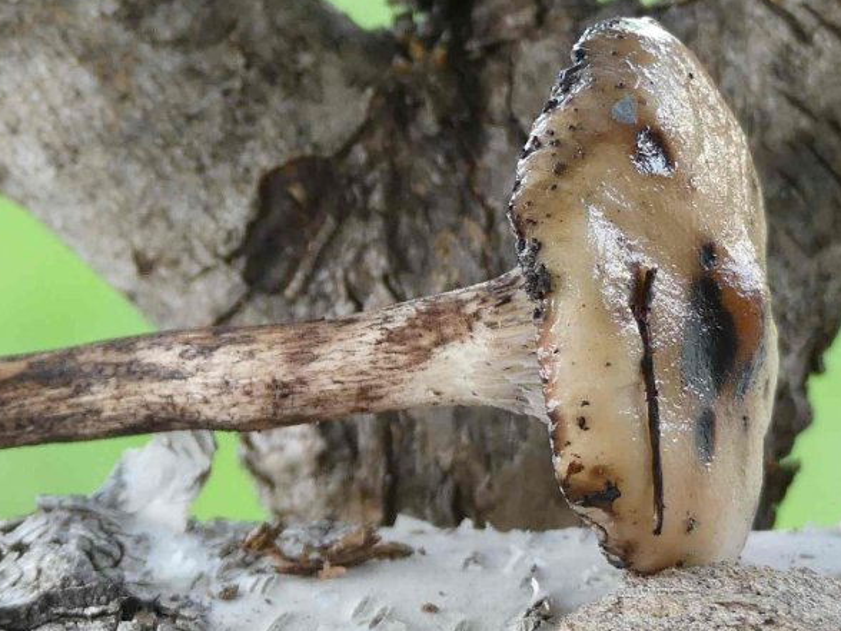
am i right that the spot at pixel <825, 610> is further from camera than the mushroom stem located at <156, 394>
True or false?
false
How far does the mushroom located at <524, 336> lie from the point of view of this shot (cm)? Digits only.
20.6
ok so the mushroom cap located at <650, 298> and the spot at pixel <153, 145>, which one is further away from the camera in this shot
spot at pixel <153, 145>
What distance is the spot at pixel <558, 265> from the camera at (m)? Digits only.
0.192
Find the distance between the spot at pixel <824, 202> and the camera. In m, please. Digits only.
0.246
